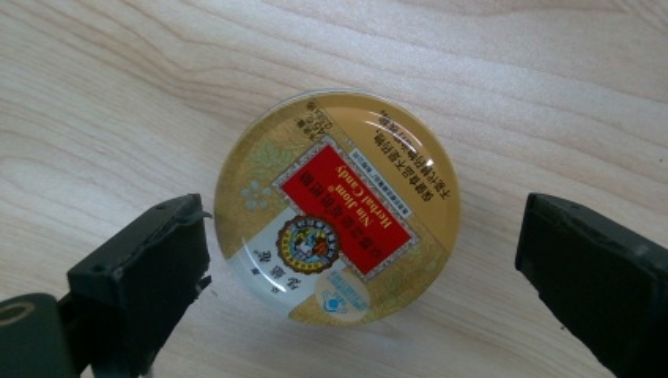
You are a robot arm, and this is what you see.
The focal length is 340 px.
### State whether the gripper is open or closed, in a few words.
The gripper is open.

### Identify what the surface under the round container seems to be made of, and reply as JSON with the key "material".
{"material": "wood"}

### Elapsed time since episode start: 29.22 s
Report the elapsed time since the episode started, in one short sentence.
The elapsed time since the episode started is 29.22 s.

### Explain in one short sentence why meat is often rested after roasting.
Resting lets the juices settle back into the meat so it stays moist when cut.

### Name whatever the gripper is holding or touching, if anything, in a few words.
Nothing at all.

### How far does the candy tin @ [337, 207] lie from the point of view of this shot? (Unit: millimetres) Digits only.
96

